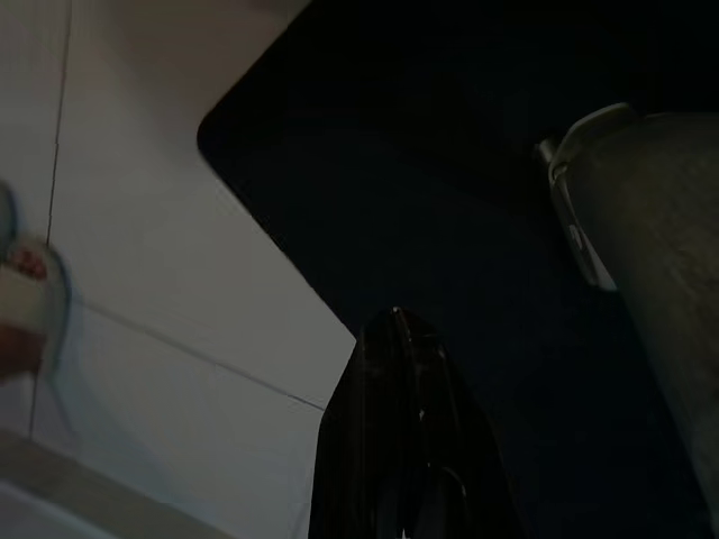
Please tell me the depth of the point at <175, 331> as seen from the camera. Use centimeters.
74.7
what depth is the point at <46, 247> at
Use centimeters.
74.2
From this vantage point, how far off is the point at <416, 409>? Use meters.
0.072
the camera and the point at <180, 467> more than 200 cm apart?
No
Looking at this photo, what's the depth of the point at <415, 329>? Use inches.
3.5
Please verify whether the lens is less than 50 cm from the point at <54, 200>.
No
